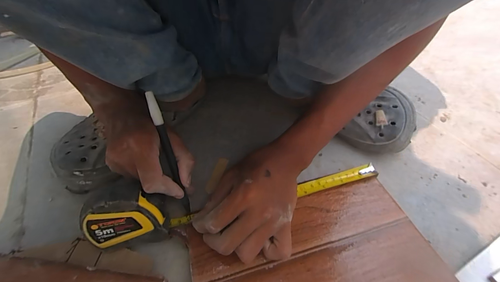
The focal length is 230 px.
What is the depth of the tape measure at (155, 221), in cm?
28.2
